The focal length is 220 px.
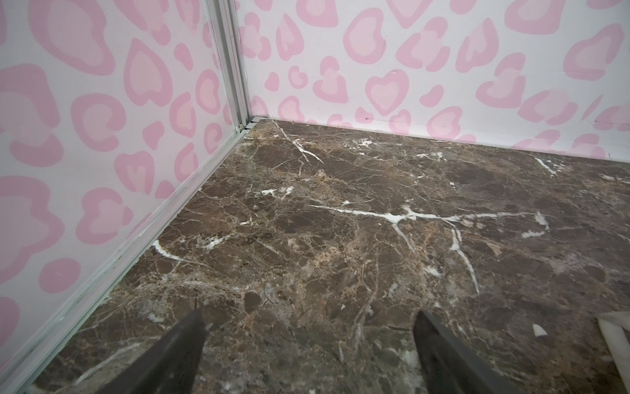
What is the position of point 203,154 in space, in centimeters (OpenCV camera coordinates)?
(-19.7, -7.3, 41.5)

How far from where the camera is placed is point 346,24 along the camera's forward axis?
35.5 cm

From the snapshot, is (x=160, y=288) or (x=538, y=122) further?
(x=538, y=122)

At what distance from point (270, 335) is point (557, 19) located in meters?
0.50

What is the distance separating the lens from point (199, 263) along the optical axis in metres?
0.22

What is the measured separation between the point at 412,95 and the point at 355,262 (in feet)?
1.05

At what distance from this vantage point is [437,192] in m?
0.29

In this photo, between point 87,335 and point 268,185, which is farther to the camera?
point 268,185

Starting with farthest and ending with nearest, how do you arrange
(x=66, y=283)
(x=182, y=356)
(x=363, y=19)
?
1. (x=363, y=19)
2. (x=66, y=283)
3. (x=182, y=356)

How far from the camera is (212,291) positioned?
20.3 centimetres

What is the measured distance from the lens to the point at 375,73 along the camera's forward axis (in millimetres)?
386

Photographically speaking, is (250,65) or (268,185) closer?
(268,185)

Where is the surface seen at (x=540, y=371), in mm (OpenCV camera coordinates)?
(169, 119, 159)

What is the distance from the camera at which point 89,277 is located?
0.855 ft

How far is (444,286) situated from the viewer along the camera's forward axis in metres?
0.20

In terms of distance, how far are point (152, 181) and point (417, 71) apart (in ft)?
1.48

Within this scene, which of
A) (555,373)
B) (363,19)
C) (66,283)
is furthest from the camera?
(363,19)

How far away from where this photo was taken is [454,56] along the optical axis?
0.34 meters

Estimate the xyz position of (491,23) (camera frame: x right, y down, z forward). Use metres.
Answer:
(0.261, -0.230, 0.312)

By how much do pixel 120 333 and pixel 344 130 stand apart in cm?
39.2

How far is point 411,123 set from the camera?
0.42 metres

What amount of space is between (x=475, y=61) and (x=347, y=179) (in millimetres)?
270

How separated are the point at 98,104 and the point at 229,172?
0.15 meters
